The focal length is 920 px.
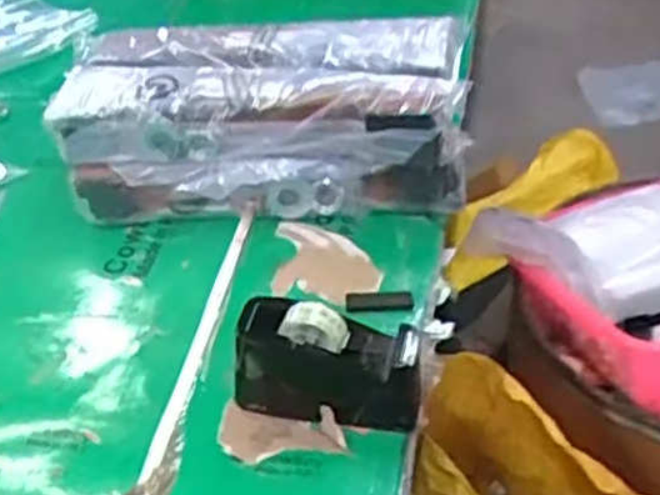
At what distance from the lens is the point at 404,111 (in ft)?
2.266

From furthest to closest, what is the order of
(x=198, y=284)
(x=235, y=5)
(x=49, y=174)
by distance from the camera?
(x=235, y=5) → (x=49, y=174) → (x=198, y=284)

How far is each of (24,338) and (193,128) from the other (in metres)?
0.201

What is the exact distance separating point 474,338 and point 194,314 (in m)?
0.381

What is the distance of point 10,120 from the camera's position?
0.862 meters

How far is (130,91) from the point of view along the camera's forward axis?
0.695 m

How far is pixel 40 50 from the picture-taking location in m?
0.945

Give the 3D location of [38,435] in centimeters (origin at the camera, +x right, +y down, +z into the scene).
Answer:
(-18.5, 12.0, 57.4)

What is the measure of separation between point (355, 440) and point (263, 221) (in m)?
0.223

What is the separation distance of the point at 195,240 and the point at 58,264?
10.9 cm

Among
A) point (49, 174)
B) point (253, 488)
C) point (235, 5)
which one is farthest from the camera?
point (235, 5)

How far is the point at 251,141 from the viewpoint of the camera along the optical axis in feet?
2.305

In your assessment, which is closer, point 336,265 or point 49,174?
point 336,265

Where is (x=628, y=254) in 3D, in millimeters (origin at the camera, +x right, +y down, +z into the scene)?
(266, 6, 851)

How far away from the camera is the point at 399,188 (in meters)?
0.709

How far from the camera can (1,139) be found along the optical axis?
84.8 cm

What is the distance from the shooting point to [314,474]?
0.550 m

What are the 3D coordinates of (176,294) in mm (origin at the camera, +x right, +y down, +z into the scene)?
(-113, 35, 675)

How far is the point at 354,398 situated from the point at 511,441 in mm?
306

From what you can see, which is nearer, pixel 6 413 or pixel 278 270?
pixel 6 413

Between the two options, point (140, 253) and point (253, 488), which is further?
point (140, 253)

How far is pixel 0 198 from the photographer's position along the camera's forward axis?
76.3cm

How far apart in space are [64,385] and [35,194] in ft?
0.721
